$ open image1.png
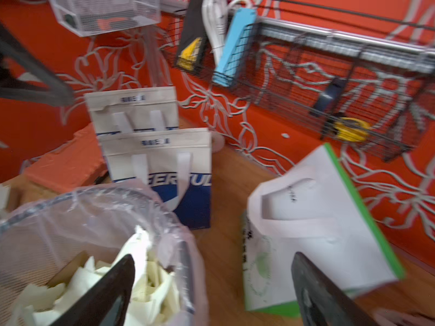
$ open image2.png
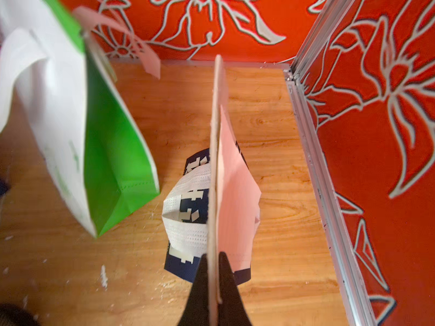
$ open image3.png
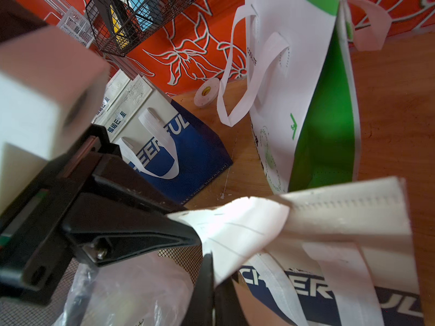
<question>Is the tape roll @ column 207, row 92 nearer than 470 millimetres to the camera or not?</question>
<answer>no</answer>
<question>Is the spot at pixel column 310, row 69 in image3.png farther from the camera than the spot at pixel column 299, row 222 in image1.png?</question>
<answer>no</answer>
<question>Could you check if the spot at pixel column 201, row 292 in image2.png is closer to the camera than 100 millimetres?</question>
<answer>yes</answer>
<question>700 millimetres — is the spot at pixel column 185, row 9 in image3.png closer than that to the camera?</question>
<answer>yes</answer>
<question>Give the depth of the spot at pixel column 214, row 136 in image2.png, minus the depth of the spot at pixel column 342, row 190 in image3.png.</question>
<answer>34 millimetres</answer>
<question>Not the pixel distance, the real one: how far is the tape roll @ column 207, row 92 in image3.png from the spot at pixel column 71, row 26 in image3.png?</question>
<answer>486 millimetres</answer>
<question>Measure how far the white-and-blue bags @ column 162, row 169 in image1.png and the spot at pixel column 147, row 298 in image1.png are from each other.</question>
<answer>202 millimetres</answer>
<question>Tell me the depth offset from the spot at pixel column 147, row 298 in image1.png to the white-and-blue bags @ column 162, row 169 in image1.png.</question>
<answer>131 millimetres</answer>
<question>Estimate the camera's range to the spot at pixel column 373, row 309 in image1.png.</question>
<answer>392 millimetres</answer>
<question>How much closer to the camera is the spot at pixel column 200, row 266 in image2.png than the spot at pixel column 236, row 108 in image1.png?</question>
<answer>560 millimetres</answer>
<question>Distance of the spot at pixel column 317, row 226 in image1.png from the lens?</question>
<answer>263 millimetres</answer>
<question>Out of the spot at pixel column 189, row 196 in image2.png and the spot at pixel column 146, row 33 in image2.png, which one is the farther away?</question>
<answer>the spot at pixel column 146, row 33 in image2.png</answer>
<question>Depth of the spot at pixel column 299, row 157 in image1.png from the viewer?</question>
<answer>579 millimetres</answer>
